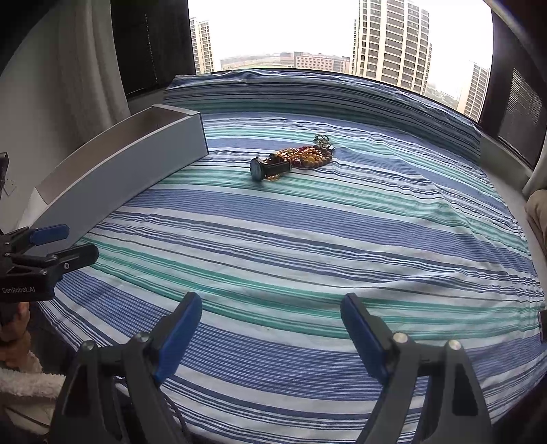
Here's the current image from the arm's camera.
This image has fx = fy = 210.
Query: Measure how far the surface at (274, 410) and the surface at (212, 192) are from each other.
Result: 31.8 cm
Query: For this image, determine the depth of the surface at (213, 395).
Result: 15.3 cm
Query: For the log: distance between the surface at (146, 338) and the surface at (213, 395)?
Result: 13.7 cm
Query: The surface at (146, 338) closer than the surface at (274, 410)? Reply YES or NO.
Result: YES
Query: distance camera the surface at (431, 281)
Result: 21.4 cm
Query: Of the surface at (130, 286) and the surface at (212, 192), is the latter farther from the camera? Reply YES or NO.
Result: YES
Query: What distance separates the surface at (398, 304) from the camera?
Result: 20.3 cm
